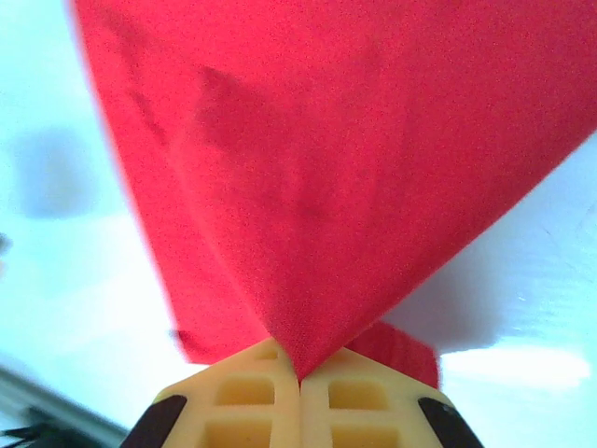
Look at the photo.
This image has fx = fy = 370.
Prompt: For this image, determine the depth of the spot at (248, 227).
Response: Looking through the camera, the spot at (248, 227) is about 21.1 cm away.

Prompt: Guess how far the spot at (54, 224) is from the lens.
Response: The range from the camera to the spot at (54, 224) is 38.8 cm.

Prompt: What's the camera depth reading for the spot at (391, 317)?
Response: In this image, the depth of the spot at (391, 317) is roughly 20.2 cm.

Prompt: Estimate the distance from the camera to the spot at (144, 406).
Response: The estimated depth of the spot at (144, 406) from the camera is 35.4 cm.

